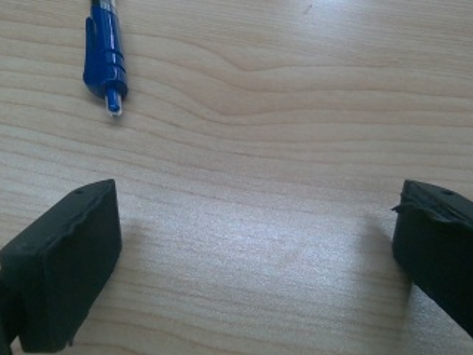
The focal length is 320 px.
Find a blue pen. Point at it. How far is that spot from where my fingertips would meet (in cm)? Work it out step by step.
Where the fingertips would meet: pixel (254, 196), depth ≈ 11.2 cm
Blue pen: pixel (104, 70), depth ≈ 12.3 cm
Ahead = object depth - fingertip depth = 12.3 - 11.2 = 1.1 cm
Right of the fingertips ≈ -5.7 cm
Down from the fingertips ≈ -4.8 cm
Distance = √(ahead² + right² + down²) = √(1.1² + (-5.7)² + (-4.8)²) = 7.5 cm
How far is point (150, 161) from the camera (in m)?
0.12
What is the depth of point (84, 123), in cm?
12.4
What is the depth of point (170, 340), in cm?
9.0
